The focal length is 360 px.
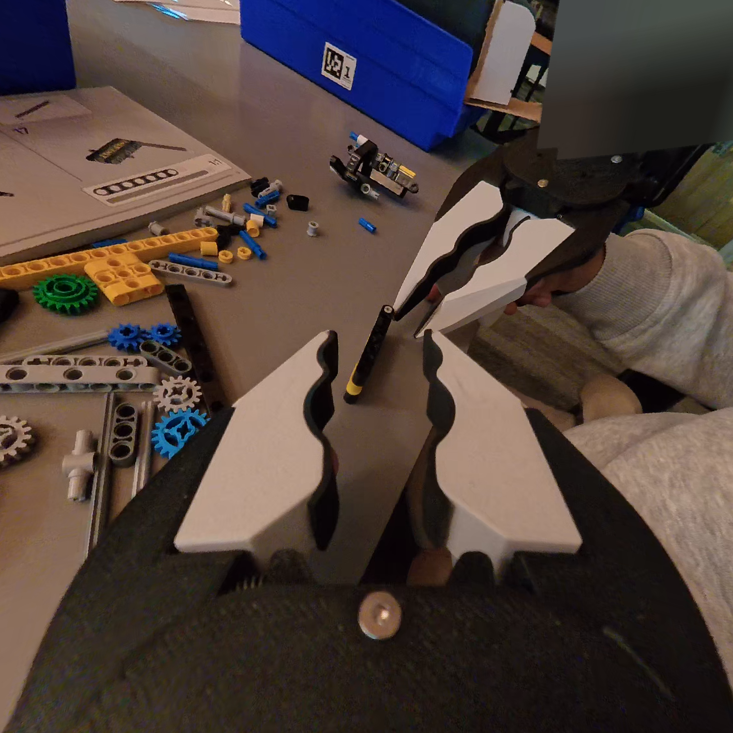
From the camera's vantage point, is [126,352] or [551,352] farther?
[551,352]

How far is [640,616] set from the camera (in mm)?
52

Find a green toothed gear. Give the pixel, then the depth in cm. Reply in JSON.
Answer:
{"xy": [65, 293], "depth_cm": 16.5}

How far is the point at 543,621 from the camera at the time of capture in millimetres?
48

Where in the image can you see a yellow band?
(353,388)

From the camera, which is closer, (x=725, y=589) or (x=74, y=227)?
(x=725, y=589)

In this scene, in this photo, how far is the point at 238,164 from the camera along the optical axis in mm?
282

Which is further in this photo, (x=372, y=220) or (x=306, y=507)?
(x=372, y=220)

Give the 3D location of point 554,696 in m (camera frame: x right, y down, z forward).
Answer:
(0.022, 0.039, 0.042)

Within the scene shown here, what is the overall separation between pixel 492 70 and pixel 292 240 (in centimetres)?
33.7

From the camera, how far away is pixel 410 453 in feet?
0.585

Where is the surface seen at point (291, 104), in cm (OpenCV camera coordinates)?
(-7.6, -27.1, 38.1)

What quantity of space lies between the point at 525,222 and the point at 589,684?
0.675 ft

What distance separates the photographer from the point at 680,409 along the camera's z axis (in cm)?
44.4

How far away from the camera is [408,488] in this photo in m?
0.171

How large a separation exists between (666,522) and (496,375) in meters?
1.192

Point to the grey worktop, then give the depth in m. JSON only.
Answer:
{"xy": [291, 122], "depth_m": 0.355}

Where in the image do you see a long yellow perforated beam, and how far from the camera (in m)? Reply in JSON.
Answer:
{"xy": [94, 256], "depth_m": 0.184}

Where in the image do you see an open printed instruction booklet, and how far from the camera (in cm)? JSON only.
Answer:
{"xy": [71, 160], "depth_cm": 21.9}

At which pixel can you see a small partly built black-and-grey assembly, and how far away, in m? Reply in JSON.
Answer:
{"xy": [375, 169], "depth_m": 0.317}

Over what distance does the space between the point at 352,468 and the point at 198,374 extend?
0.258 ft

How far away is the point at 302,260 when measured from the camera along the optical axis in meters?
0.240

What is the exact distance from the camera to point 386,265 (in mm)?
267
